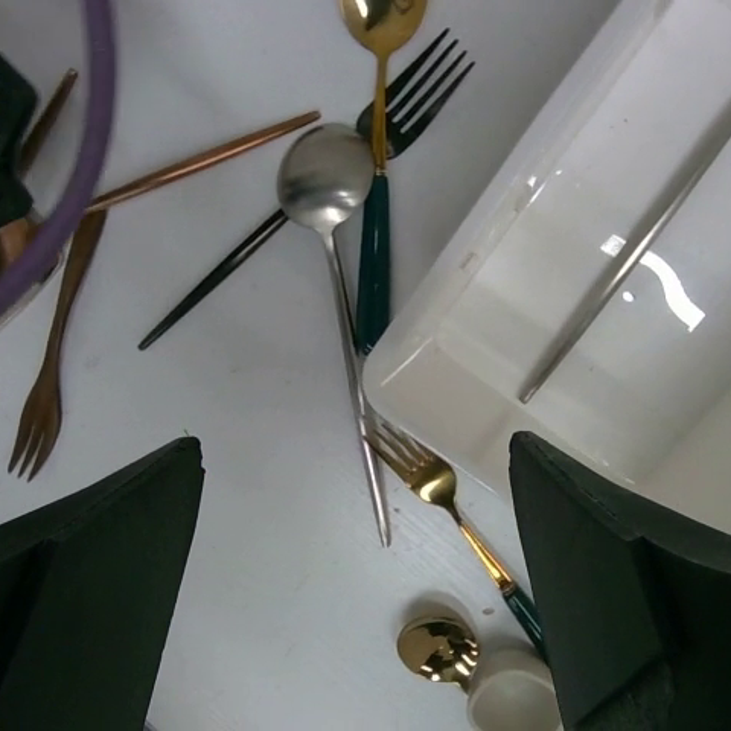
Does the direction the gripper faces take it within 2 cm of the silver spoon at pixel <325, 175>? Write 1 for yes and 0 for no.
0
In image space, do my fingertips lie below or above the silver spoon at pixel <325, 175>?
below
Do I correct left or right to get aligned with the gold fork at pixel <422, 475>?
right
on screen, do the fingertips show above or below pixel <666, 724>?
above
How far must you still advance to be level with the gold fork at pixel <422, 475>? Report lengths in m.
0.071
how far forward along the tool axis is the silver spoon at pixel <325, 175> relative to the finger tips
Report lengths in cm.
16.4
